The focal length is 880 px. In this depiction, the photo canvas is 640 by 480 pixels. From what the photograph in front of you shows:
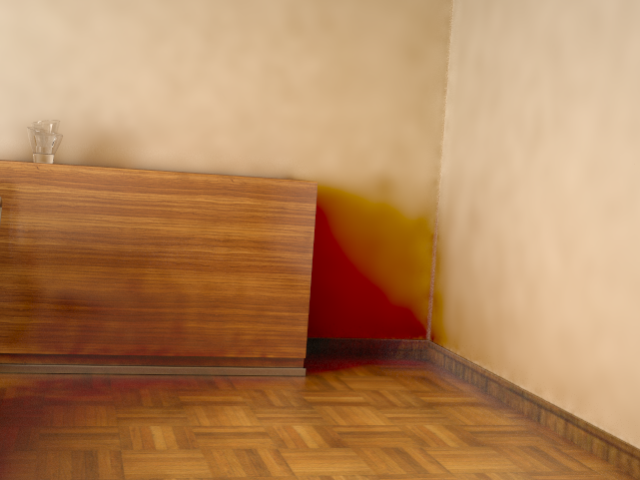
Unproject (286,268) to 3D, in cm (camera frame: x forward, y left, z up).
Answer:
(402, 15, -13)

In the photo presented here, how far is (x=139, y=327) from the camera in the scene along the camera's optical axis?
12.7 feet

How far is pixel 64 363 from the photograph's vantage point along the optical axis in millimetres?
3820

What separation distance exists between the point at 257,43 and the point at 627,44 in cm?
187

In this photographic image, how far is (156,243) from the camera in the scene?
3850 millimetres

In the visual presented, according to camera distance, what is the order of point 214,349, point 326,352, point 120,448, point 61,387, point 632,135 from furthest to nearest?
point 326,352 → point 214,349 → point 61,387 → point 632,135 → point 120,448

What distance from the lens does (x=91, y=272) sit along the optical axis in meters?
3.79

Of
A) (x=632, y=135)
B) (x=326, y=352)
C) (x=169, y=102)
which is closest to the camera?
(x=632, y=135)

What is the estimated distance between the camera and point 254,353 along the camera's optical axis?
4015 mm

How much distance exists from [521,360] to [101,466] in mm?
1855

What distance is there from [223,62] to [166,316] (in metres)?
1.29

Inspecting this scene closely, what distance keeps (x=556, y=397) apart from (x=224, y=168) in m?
1.89

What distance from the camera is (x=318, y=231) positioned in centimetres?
450

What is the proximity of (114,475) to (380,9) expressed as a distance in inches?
110

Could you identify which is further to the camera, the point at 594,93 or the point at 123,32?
the point at 123,32

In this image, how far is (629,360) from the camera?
10.1 ft

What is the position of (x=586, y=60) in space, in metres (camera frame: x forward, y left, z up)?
(3.37, -1.02, 0.69)

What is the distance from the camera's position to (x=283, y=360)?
4.08 m

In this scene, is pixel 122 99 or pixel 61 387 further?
pixel 122 99

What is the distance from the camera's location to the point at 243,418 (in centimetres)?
334

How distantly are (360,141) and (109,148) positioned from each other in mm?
1267

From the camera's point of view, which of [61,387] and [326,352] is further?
[326,352]

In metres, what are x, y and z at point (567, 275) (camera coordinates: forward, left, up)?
(3.45, -0.96, -0.14)
